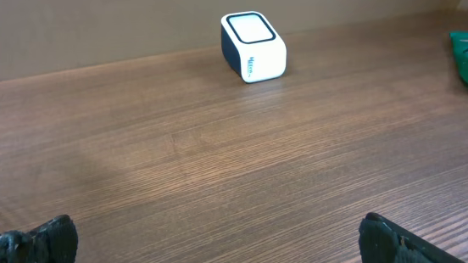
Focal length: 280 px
Q: How far left or right should I steer the arm to line up with the small white box at pixel (251, 41)? (Unit: centimetres)
A: right 5.3
Q: How far must you still advance to be level with the small white box at pixel (251, 41)? (Unit: centimetres)
A: 41.5
